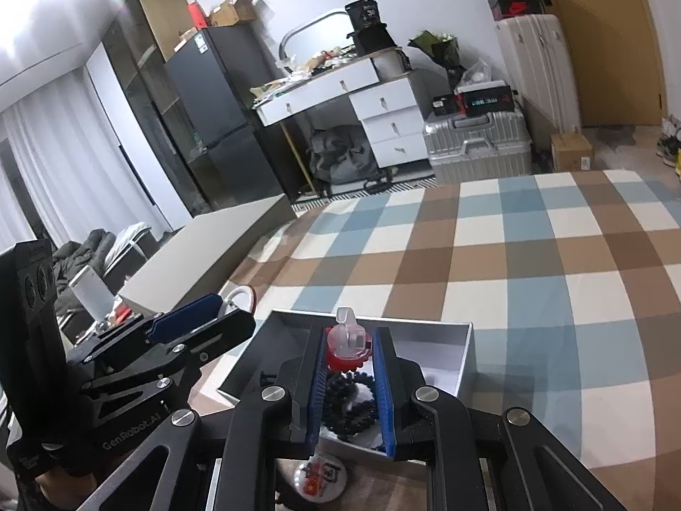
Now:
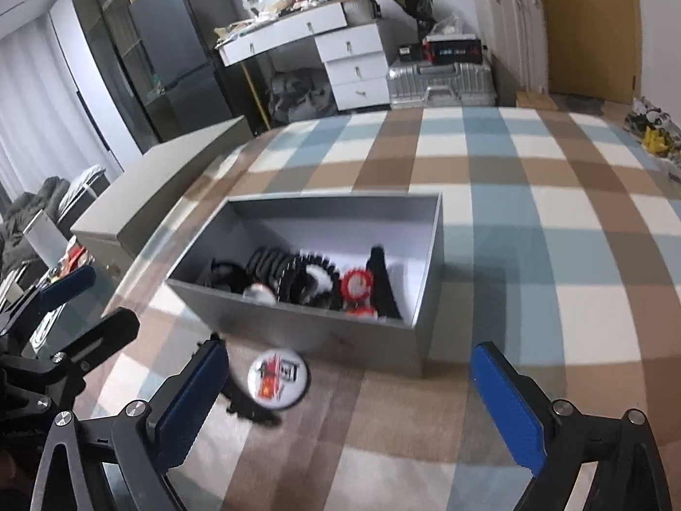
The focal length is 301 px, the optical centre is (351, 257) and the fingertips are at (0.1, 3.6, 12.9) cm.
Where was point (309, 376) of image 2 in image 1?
[349, 477]
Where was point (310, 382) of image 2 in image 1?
[349, 483]
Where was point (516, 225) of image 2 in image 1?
[549, 325]
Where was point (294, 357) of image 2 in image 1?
[336, 462]
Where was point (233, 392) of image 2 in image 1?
[282, 486]
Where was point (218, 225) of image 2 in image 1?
[264, 335]
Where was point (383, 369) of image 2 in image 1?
[415, 477]
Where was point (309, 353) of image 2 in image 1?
[349, 460]
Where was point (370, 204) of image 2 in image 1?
[406, 328]
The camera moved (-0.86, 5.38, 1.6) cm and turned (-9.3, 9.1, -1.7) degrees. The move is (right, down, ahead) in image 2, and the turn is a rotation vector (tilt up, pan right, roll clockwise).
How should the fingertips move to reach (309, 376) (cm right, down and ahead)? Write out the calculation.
Match in image 1: (349, 477)
Lens distortion: too large to triangulate
Depth ≈ 18.6 cm
Right of the camera ≈ -2.7 cm
Down from the camera ≈ 7.8 cm
From the fingertips = (right, down, depth) - fingertips = (-2.7, 7.8, 18.6) - (0.1, 3.6, 12.9) = (-2.8, 4.2, 5.7) cm
Would closing now pinch that exact spot? no
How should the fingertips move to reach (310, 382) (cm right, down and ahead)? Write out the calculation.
Match in image 1: (349, 483)
Lens distortion: too large to triangulate
Depth ≈ 18.3 cm
Right of the camera ≈ -2.7 cm
Down from the camera ≈ 8.2 cm
From the fingertips = (right, down, depth) - fingertips = (-2.7, 8.2, 18.3) - (0.1, 3.6, 12.9) = (-2.8, 4.6, 5.4) cm
Would closing now pinch that exact spot? no
